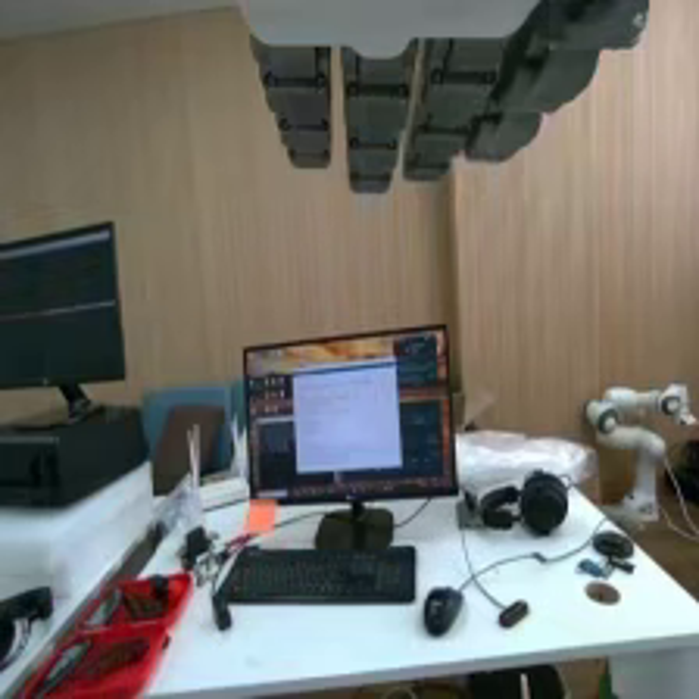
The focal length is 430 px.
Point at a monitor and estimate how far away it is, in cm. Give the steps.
Position in the image: (360, 419)
Endpoints: (250, 431), (449, 418)
Size in pixels = sqrt((449 - 250)^2 + (431 - 418)^2) = 199 px
Physical size ≈ 51.4 cm
Distance from the camera = focal length * physical size / size in pixels = 430 * 51.4 / 199 = 111.1 cm
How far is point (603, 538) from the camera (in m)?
0.951
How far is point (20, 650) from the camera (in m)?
0.859
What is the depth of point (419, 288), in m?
2.710
